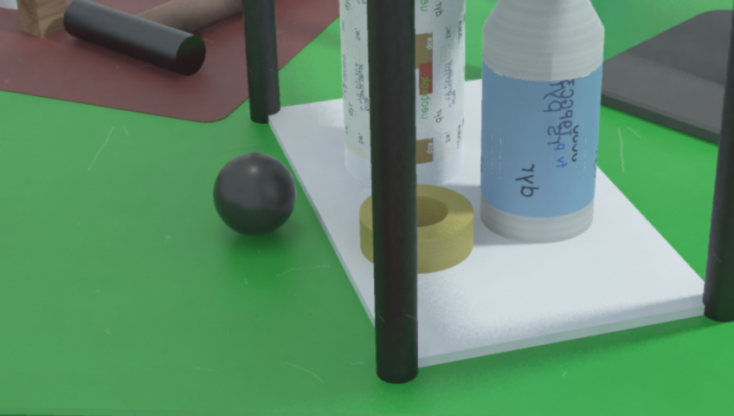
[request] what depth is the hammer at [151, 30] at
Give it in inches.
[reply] 37 inches
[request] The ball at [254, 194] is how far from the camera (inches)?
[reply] 28 inches
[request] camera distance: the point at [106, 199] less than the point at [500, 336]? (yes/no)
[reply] no
